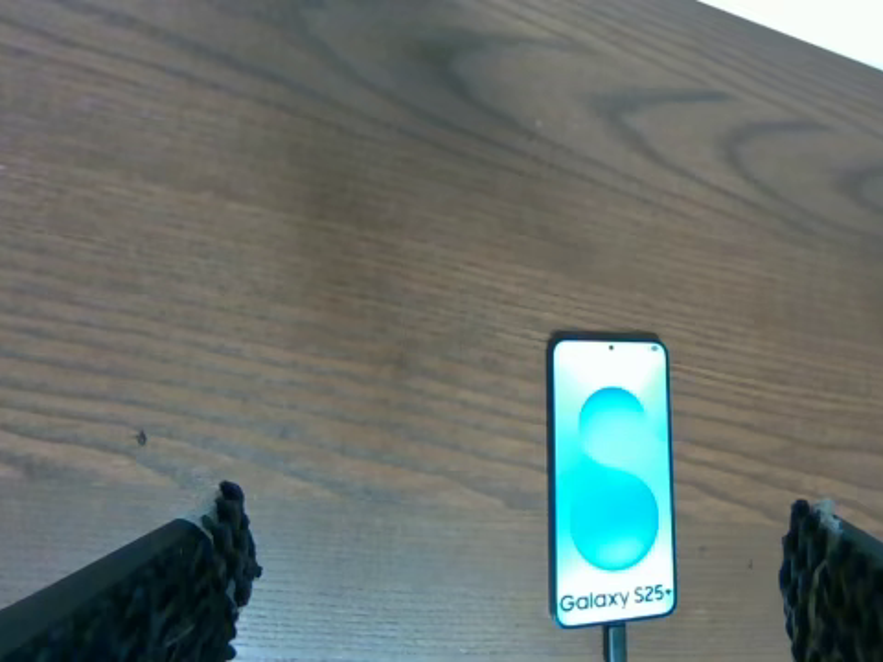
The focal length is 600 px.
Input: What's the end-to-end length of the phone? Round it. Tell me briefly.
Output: Probably 16 cm.
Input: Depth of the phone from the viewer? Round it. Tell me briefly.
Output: 34 cm.
